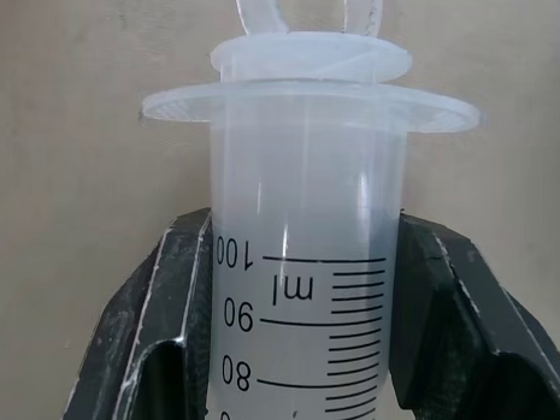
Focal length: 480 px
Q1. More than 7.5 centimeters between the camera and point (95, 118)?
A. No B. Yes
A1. B

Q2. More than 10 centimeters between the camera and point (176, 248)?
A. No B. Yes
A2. A

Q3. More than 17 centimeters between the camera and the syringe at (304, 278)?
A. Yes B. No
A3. B

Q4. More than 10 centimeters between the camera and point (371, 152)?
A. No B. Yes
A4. A

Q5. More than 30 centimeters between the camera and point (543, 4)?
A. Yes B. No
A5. B

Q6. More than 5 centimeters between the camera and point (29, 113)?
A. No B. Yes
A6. B

